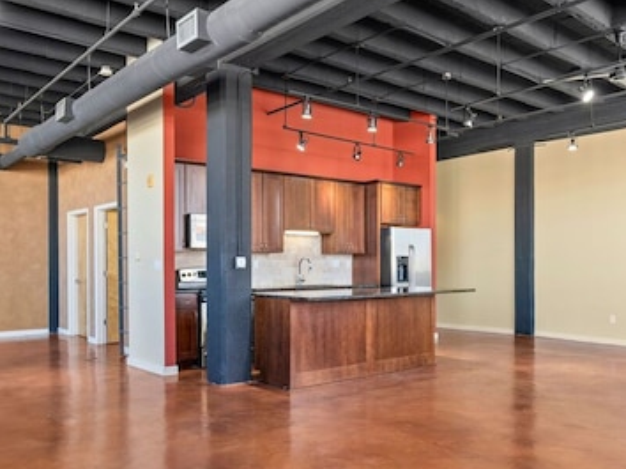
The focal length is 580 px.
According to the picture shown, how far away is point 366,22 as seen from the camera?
609 cm

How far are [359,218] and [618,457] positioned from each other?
5900 millimetres

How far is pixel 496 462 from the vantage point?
3.61 meters

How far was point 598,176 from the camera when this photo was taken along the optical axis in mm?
9111

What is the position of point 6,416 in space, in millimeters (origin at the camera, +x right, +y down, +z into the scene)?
(-2615, 1566, 4964)

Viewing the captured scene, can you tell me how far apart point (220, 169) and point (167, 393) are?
2.37 m

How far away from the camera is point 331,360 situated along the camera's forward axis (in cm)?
620

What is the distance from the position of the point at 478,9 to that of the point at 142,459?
4.69 m

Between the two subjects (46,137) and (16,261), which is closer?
(46,137)

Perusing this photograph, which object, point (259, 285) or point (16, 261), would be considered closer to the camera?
point (259, 285)

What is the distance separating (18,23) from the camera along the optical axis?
18.8 feet

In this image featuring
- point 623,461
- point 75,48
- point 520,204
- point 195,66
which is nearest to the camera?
point 623,461

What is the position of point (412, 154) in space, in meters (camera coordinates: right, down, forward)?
(1.67, -1.30, 9.62)

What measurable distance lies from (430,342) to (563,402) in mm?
2196

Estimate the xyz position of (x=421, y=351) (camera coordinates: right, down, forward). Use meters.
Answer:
(1.37, 1.47, 7.09)

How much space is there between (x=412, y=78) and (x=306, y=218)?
2.43 m

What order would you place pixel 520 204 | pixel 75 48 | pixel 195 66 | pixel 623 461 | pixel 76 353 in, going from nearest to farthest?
pixel 623 461 → pixel 195 66 → pixel 75 48 → pixel 76 353 → pixel 520 204

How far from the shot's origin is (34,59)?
7.05 m

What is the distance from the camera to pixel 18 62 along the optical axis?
6981 mm

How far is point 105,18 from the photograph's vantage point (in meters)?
5.54

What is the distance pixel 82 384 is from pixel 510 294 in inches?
285

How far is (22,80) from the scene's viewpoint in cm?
783

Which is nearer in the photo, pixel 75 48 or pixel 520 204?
pixel 75 48
